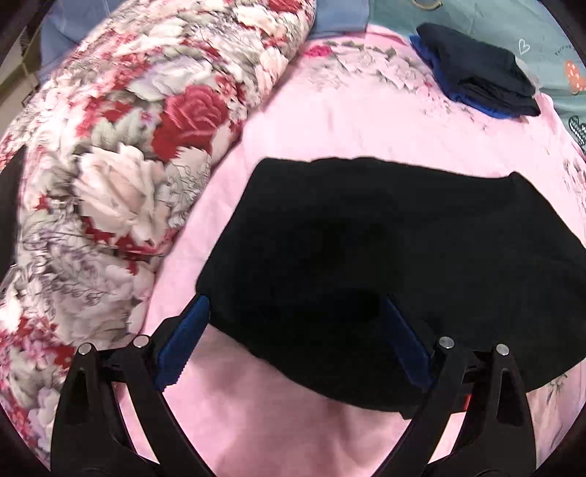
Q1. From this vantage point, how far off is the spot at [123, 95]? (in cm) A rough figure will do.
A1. 11

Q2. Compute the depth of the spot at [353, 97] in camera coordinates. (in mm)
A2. 243

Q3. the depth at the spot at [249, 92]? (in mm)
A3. 196

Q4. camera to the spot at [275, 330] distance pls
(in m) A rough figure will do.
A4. 0.12

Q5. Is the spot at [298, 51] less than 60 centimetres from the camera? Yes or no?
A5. Yes.

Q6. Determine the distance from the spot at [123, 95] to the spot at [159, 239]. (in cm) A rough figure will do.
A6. 11

